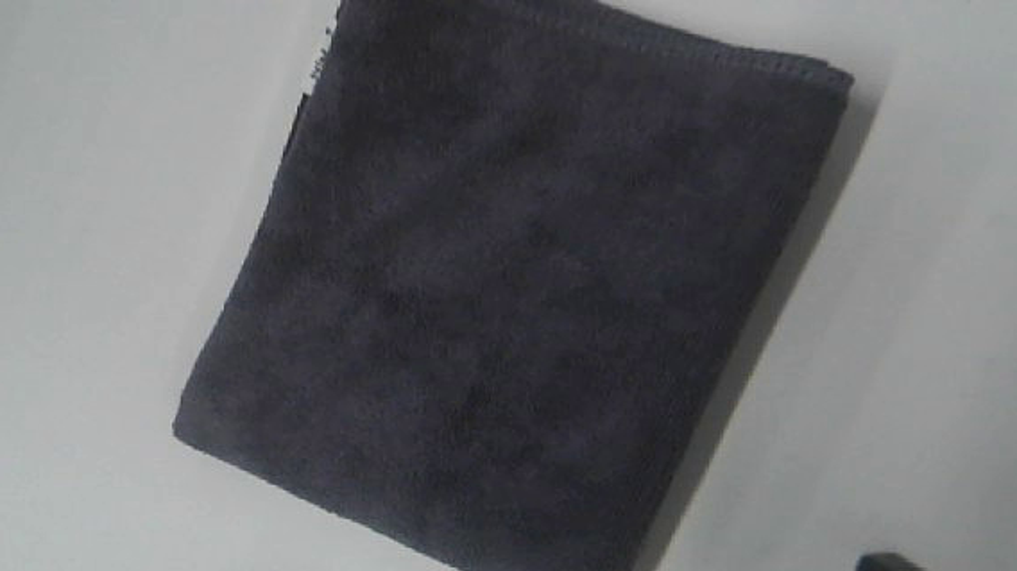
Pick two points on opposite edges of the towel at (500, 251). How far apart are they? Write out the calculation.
Actual span ≈ 13.6 cm
Edge pixels: (284, 152), (727, 355)
Span in the image = √((727 - 284)² + (355 - 152)²) = 487 px
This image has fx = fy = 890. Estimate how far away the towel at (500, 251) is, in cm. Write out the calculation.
Distance = focal length · actual span / span in the image = 890 · 13.6 / 487 = 24.9 cm
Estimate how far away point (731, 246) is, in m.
0.22
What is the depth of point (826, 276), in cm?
24.1
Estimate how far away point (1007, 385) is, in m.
0.23
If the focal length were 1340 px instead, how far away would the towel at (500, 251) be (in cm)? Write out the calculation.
Distance = focal length · actual span / span in the image = 1340 · 13.6 / 487 = 37.4 cm
